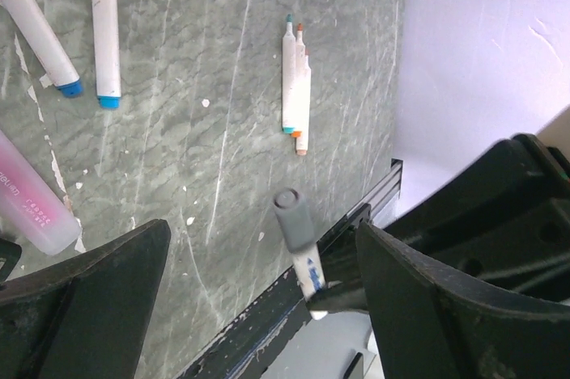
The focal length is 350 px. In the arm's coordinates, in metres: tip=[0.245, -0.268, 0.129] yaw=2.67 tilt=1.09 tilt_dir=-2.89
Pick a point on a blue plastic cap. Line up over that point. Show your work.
Blue plastic cap: pixel (73, 88)
Going straight down, the gripper lands at: (104, 183)
Offset right in the picture: about -0.017 m
Offset up in the picture: about 0.058 m
Picture right, in the arm's axes = (cos(yaw), sin(yaw)) = (cos(2.67), sin(2.67)) = (-0.891, 0.454)
Picture up, in the arm's axes = (-sin(yaw), cos(yaw)) = (-0.454, -0.891)
Move = offset right * picture right + offset up * picture up = -0.017 * (-0.891, 0.454) + 0.058 * (-0.454, -0.891) = (-0.011, -0.059) m
Goal = tip + move = (0.245, -0.268) + (-0.011, -0.059) = (0.234, -0.327) m
Distance to move = sqrt((-0.011)^2 + (-0.059)^2) = 0.060 m
Lined up to begin with (within 0.02 m)? 0.060 >= 0.02, so no
